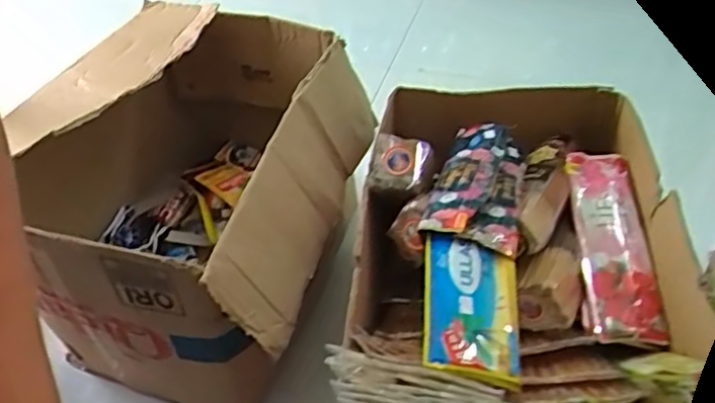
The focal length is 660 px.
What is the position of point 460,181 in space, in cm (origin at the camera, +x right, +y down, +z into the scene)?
(11.8, -2.3, 75.2)

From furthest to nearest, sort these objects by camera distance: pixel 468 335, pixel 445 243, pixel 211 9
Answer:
pixel 211 9, pixel 445 243, pixel 468 335

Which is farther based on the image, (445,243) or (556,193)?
(556,193)

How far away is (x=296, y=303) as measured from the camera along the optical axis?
76.8cm

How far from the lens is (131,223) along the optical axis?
107.1cm

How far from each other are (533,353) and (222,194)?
550 mm

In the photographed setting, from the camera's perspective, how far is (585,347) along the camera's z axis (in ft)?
2.323

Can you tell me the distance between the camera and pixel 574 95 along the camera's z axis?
2.823 ft

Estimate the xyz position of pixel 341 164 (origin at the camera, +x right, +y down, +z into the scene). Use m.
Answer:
(-0.022, -0.052, 0.917)

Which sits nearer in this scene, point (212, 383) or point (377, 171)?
point (377, 171)

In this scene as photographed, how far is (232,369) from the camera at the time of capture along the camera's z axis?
0.869m

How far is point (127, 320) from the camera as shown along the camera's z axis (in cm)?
77.1

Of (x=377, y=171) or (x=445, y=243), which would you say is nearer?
(x=445, y=243)

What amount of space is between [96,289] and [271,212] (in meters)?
0.215

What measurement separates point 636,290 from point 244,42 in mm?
663

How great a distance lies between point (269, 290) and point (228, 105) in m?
0.454

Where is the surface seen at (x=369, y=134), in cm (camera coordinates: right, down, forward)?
(1.7, -10.0, 97.3)

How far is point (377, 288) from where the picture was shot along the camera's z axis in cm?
85.8

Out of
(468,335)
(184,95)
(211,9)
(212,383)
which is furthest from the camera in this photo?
(184,95)

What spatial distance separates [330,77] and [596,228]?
0.404 metres

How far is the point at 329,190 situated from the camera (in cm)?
88.5

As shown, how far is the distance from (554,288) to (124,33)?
2.267ft

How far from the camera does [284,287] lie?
2.482 ft
